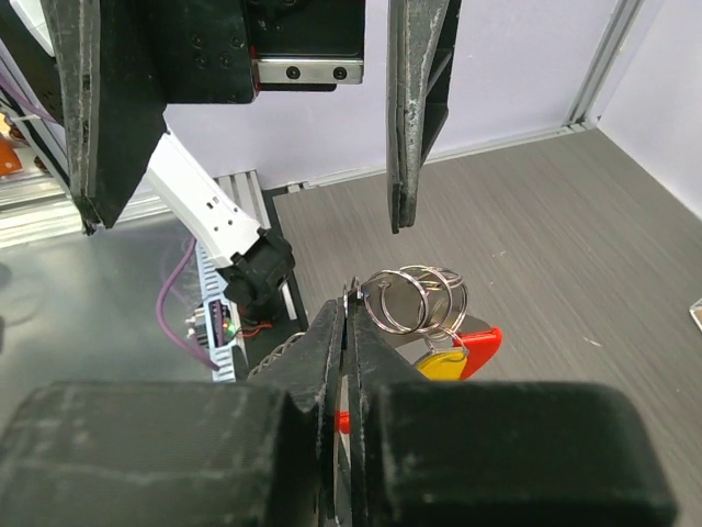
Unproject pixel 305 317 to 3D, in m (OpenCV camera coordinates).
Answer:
(-0.068, 0.080, 0.626)

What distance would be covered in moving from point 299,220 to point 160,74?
57.5 centimetres

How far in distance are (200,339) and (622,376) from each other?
0.578 meters

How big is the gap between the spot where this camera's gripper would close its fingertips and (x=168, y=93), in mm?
120

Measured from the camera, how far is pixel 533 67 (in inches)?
32.35

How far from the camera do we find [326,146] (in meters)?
0.822

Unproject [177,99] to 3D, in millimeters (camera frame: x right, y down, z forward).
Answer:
(-75, -70, 182)

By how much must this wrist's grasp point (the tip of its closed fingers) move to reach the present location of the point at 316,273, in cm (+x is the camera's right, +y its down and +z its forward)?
(-5.4, -0.1, 52.6)

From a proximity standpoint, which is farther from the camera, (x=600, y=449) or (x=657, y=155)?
(x=657, y=155)

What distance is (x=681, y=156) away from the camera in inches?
30.03

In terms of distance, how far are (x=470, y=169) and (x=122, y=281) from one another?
0.644m

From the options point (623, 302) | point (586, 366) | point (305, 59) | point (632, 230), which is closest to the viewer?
point (305, 59)

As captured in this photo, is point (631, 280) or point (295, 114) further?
point (295, 114)

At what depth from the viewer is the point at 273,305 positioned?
1.919 ft

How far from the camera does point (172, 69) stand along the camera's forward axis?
0.172 m

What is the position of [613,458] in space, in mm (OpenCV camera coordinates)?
(19, 14, 31)

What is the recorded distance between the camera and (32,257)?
2.299 ft

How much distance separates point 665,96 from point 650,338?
0.461 metres

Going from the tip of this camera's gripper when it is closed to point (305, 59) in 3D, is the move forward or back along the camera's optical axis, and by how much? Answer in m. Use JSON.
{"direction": "forward", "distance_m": 0.032}

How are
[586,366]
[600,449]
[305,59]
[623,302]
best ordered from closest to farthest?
[600,449] < [305,59] < [586,366] < [623,302]

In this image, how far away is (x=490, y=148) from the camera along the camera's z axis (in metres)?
0.869

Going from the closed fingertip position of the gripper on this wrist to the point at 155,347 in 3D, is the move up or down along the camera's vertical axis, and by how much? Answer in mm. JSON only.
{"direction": "down", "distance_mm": 100}

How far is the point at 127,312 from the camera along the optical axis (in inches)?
24.93

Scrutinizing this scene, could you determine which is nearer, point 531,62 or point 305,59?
point 305,59

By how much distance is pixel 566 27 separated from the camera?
2.541ft

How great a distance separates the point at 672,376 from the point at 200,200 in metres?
0.644

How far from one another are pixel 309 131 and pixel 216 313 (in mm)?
372
